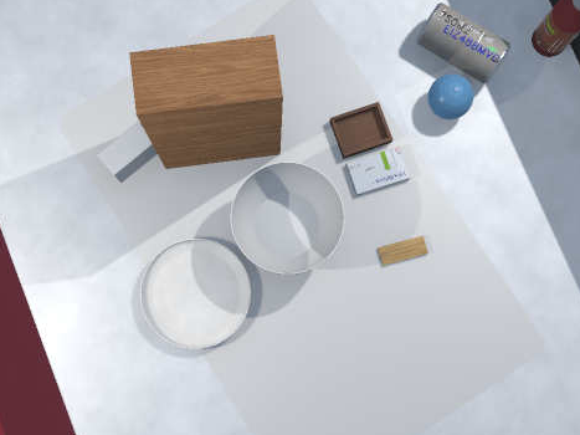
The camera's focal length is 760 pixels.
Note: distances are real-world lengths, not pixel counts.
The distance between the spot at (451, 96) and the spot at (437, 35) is 9.3 cm.
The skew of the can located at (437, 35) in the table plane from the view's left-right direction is 32 degrees.
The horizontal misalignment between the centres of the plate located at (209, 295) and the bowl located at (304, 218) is 16.3 cm.
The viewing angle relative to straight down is 11 degrees.
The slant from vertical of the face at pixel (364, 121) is 89 degrees.
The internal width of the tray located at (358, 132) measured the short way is 5.1 cm.
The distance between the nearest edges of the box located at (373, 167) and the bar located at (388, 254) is 8.2 cm.
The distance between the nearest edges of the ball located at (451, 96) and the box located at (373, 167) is 6.9 cm.
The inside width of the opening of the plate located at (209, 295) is 15.4 cm.
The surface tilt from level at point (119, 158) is 1 degree.
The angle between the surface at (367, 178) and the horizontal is 0 degrees.
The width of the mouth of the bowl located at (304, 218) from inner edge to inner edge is 15.4 cm.
